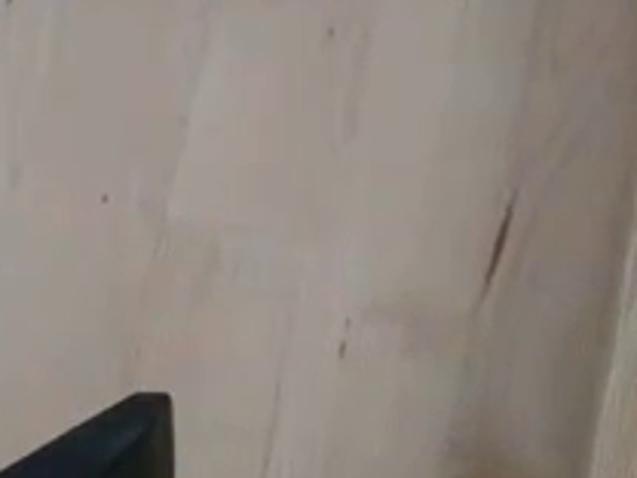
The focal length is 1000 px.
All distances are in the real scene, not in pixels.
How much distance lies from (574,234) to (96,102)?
0.149 metres

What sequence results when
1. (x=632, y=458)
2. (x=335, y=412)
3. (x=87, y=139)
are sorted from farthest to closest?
(x=87, y=139) > (x=335, y=412) > (x=632, y=458)

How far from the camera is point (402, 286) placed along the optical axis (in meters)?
0.286

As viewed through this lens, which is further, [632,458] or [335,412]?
[335,412]

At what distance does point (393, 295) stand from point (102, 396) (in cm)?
8.9

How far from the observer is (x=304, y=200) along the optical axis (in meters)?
0.294

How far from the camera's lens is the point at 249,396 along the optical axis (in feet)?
0.928

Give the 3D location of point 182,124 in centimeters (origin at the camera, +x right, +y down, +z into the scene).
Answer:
(-4.1, -3.5, 30.3)

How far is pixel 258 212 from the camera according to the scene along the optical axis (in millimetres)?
295

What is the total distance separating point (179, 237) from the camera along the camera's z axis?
0.295m

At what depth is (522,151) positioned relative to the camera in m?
0.291

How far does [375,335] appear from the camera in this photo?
0.283 meters

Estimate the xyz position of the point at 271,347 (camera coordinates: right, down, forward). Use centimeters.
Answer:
(-1.4, 3.2, 28.5)

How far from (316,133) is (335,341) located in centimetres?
6.3

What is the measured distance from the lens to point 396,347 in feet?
0.925

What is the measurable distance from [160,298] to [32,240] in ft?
0.145

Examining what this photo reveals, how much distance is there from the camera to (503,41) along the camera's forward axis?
29.9cm

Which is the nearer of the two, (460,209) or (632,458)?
(632,458)

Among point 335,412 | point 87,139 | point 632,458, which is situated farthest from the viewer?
point 87,139

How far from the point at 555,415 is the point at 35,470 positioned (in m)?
0.211

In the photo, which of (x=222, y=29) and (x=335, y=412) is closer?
(x=335, y=412)

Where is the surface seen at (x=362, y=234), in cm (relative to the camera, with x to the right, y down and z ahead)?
(1.3, -0.1, 29.0)

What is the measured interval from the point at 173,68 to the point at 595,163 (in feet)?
0.427
